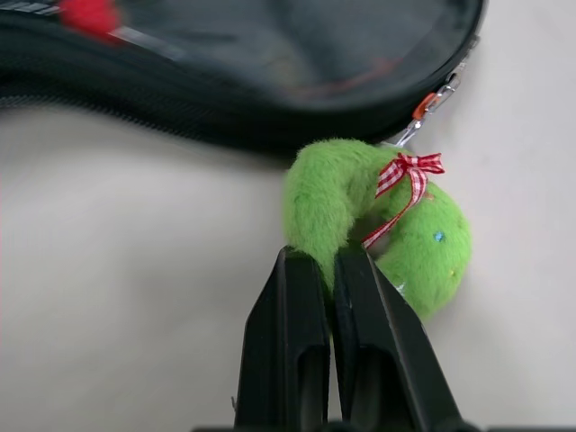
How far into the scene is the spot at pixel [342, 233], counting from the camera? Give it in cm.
That's 8.6 cm.

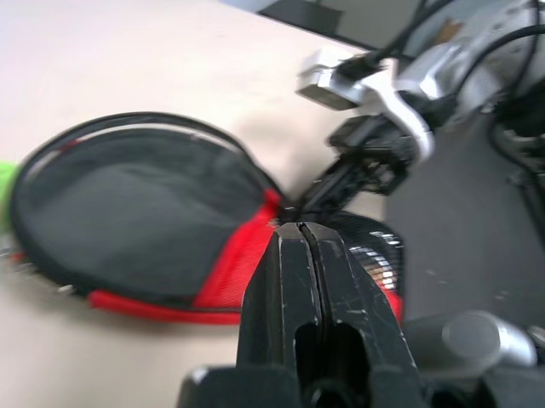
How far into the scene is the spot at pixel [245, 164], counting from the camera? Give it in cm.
That's 29.0 cm.

